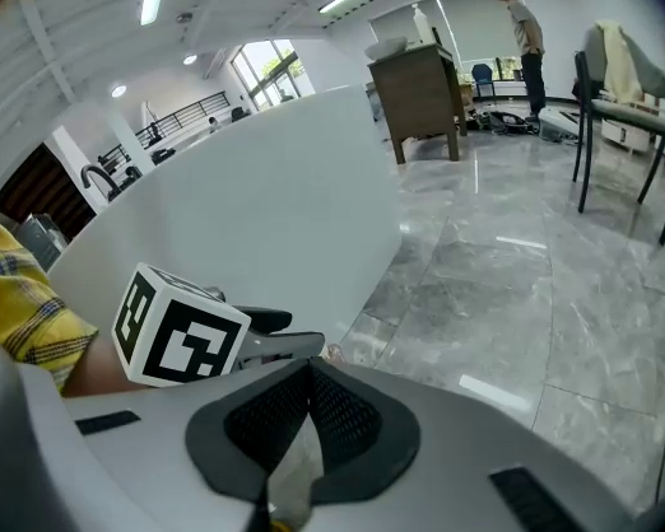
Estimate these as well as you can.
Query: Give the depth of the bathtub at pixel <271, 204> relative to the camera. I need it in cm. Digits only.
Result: 29.8
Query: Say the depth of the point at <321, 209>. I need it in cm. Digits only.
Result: 38.9
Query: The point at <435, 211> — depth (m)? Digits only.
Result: 0.815
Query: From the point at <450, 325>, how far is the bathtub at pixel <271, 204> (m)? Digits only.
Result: 0.512
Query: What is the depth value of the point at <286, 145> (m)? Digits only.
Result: 0.292
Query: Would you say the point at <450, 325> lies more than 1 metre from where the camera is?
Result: No.
